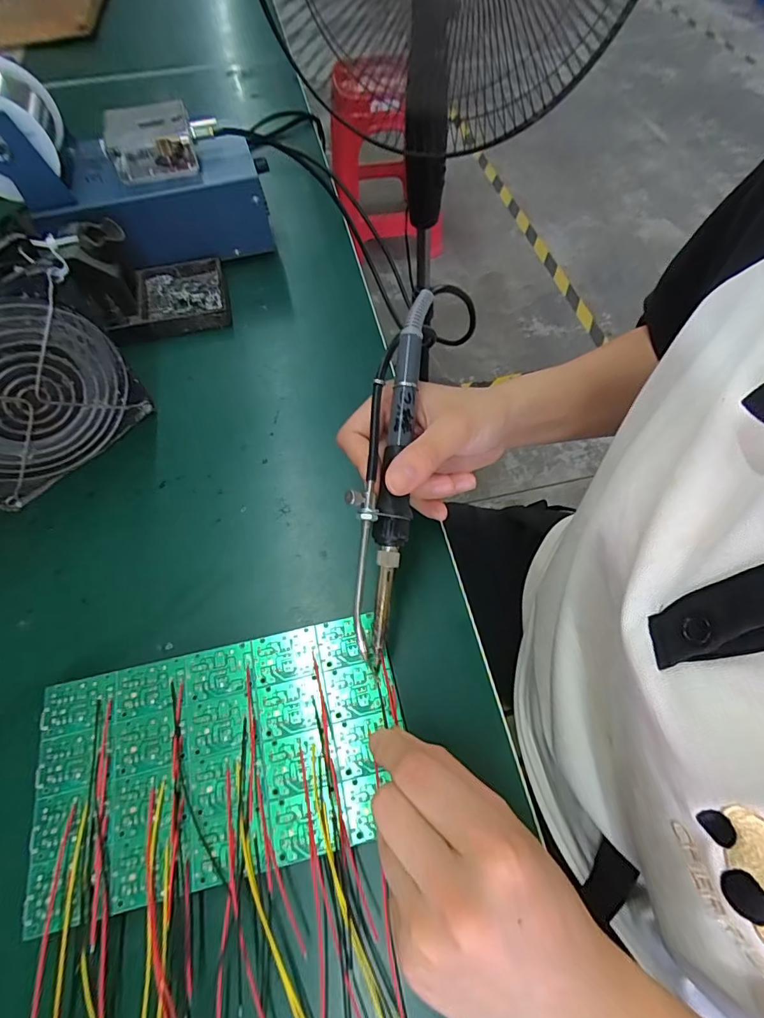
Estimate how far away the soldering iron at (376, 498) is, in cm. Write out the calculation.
Edges: (411, 306), (376, 670)
Real span across the line of sight ≈ 19.4 cm
Span in pixels = √((411 - 376)² + (670 - 306)²) = 366 px
Focal length ≈ 470 px
Distance from the camera = focal length · real span / span in pixels = 470 · 19.4 / 366 = 24.9 cm
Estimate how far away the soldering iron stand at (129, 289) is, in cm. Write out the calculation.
Edges: (70, 276), (224, 276)
Real span across the line of sight ≈ 12.4 cm
Span in pixels = 224 - 70 = 154 px
Distance from the camera = focal length · real span / span in pixels = 470 · 12.4 / 154 = 37.8 cm
